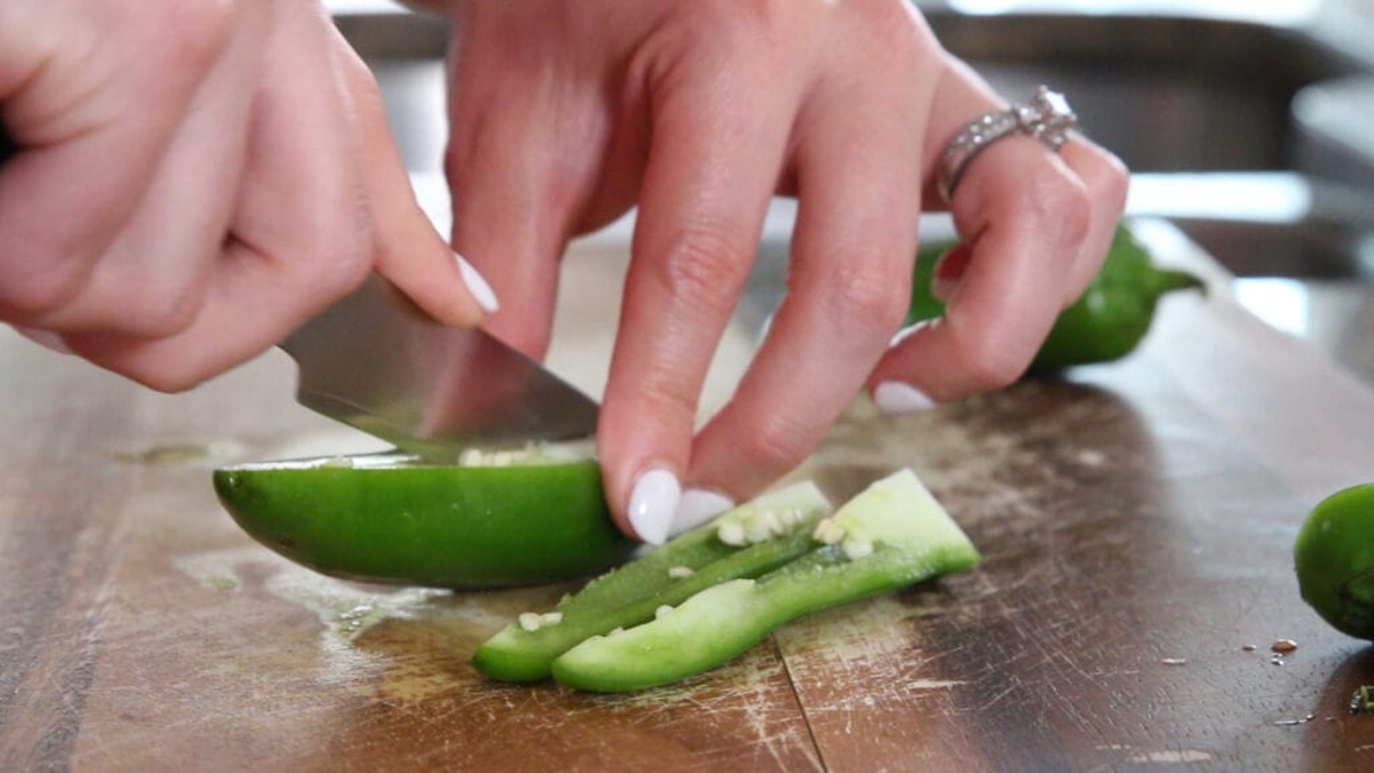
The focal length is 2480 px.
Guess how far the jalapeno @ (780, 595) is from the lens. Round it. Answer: 38cm.
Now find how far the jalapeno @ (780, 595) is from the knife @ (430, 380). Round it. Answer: 7cm.
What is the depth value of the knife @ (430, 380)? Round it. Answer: 40cm.
